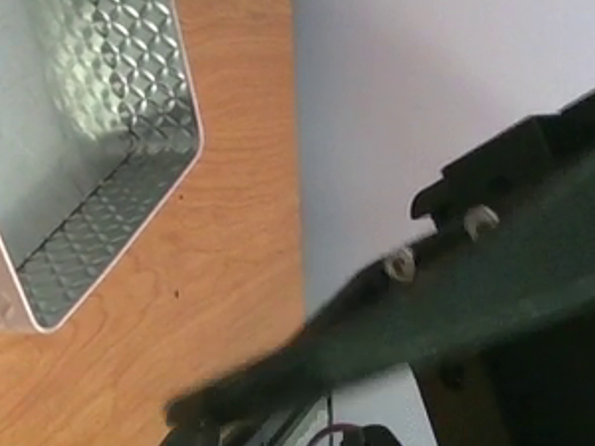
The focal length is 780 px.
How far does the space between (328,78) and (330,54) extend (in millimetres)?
24

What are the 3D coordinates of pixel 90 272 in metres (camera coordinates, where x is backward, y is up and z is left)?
(-0.329, -0.021, 0.088)

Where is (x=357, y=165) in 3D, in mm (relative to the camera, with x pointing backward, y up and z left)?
(-787, 59, -61)

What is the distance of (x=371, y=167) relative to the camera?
783 millimetres

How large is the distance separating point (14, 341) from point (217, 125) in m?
0.253

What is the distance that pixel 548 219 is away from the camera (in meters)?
0.114

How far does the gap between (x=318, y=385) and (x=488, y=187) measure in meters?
0.078

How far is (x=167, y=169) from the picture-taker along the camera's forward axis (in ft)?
1.337

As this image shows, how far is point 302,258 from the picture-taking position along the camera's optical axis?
0.754 metres

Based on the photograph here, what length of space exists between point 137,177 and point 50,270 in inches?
3.32

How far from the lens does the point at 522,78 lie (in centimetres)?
72.8

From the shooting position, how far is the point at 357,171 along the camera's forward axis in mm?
788

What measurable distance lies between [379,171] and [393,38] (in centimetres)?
13.2

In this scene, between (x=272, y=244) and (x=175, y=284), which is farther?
(x=272, y=244)

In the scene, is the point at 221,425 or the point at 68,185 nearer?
the point at 221,425

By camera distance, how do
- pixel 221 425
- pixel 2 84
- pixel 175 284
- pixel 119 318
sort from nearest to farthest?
1. pixel 221 425
2. pixel 2 84
3. pixel 119 318
4. pixel 175 284

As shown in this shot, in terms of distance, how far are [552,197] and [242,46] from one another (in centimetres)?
51.0

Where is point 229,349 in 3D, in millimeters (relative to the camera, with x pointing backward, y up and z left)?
(-583, -94, 51)

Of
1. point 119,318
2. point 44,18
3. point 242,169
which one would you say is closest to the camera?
point 44,18

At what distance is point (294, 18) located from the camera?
0.780 m

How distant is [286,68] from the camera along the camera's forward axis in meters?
0.701

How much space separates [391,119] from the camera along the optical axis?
77.1 cm

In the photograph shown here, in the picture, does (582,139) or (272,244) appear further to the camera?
(272,244)
